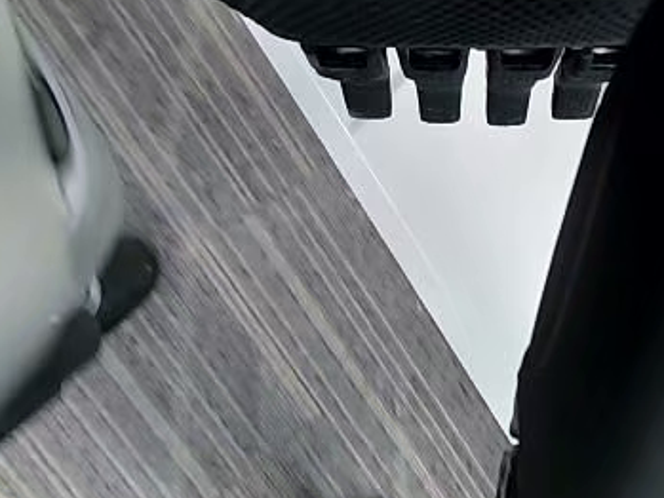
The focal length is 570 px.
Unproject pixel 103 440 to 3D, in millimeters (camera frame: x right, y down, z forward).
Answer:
(-197, 170, 588)

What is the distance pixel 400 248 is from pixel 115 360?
28.0 centimetres

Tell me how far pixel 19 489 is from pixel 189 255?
239mm

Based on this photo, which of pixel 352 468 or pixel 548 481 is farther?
pixel 352 468

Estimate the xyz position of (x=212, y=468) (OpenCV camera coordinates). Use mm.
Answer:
(-107, 207, 598)

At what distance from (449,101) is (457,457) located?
58.7 cm

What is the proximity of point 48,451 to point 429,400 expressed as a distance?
351 millimetres

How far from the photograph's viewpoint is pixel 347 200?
61.9 cm

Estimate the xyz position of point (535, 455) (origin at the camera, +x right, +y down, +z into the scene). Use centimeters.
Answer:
(2.0, 2.0, 5.4)

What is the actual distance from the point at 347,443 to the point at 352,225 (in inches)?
9.00

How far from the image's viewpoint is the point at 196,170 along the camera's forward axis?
0.600m

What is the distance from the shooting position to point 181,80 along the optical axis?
1.968 feet

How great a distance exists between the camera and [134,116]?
0.594m

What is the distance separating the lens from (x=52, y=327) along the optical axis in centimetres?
22.3

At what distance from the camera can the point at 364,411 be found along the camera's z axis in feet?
2.032

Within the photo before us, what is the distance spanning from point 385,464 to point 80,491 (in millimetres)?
276

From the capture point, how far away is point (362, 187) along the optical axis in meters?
0.583

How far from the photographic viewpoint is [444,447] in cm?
63.3

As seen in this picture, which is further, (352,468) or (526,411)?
(352,468)

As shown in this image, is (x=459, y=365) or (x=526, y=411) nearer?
(x=526, y=411)

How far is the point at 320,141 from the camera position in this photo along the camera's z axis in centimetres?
61.5
